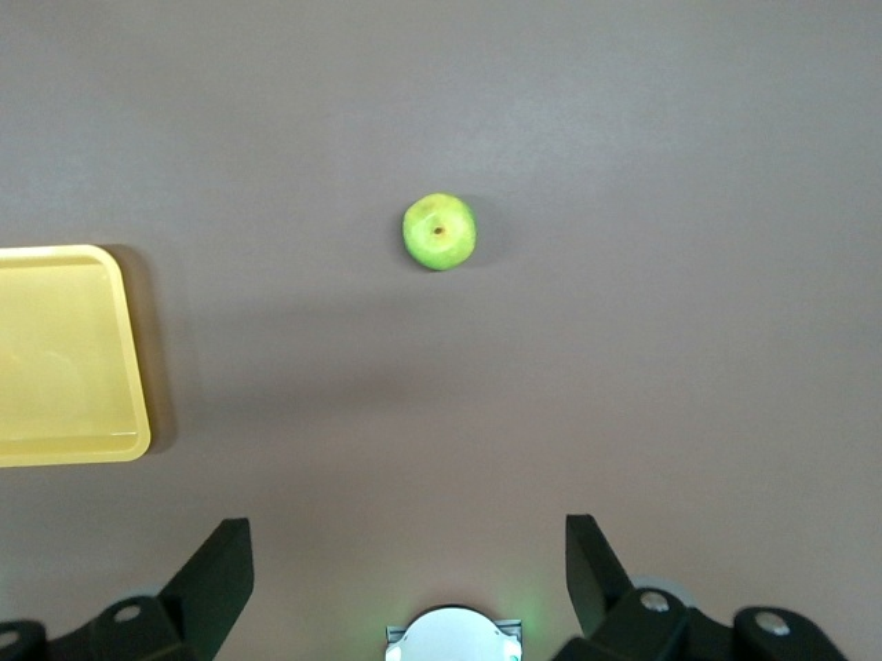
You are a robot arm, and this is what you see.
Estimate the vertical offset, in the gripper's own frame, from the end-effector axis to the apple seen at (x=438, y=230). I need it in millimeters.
You need 119 millimeters up.

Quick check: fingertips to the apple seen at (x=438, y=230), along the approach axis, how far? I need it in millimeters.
Roughly 398 millimeters.

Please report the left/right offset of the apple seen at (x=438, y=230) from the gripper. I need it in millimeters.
Estimate: 9 millimeters right.

